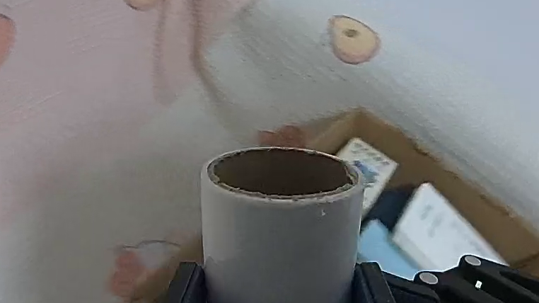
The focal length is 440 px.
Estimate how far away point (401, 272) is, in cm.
32.6
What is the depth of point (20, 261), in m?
0.350
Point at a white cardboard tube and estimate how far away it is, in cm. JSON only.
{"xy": [279, 210], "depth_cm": 10.3}
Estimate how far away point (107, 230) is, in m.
0.419
